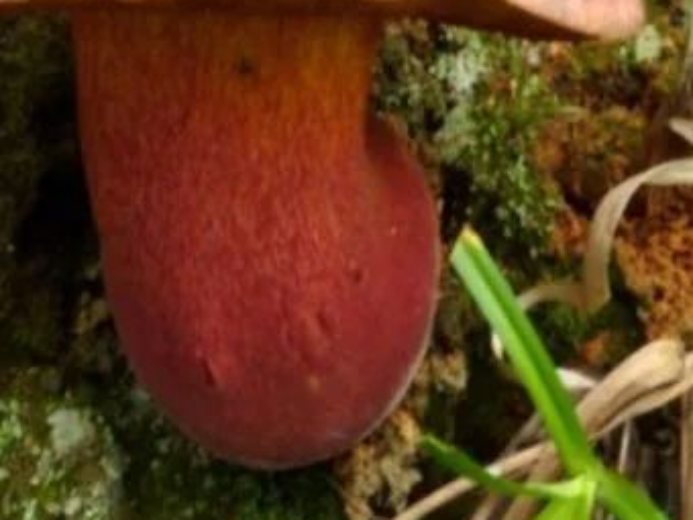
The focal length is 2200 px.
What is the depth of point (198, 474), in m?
0.32
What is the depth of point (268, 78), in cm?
28.4
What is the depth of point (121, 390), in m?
0.32
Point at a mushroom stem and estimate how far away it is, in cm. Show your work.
Pixel: (257, 223)
Endpoints: (184, 11), (331, 455)
Span in pixels = sqrt((331 - 184)^2 + (455 - 11)^2) = 468 px
Physical span ≈ 6.2 cm
Depth = focal length * physical span / span in pixels = 2200 * 6.2 / 468 = 29.1 cm
